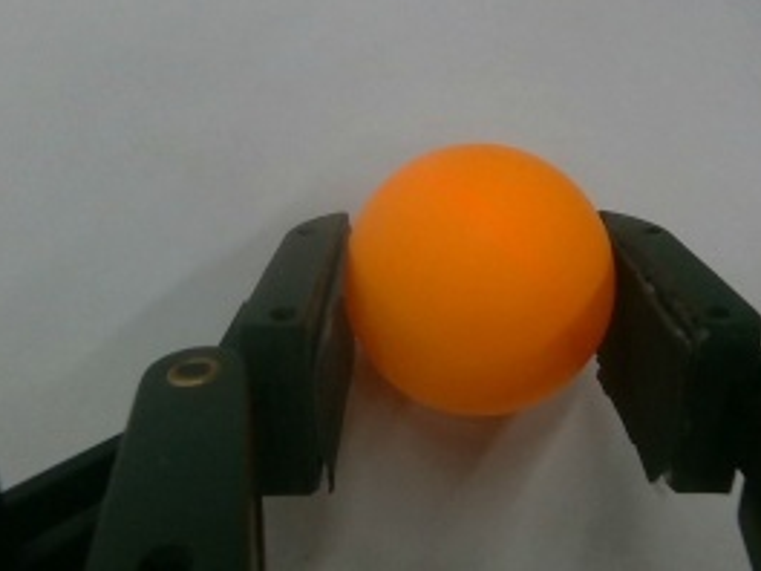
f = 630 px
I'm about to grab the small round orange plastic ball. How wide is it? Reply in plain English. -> Around 35 mm across.
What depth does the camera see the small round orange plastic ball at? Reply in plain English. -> Roughly 73 mm from the viewpoint.
